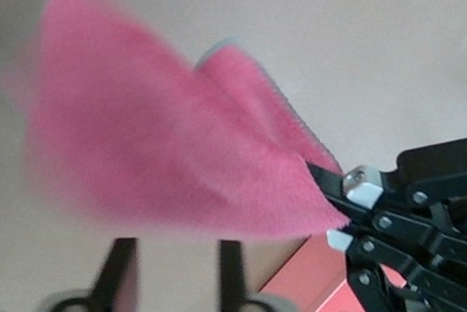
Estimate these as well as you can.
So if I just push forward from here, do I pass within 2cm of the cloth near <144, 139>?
No.
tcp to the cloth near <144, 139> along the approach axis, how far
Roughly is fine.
Around 8cm forward.
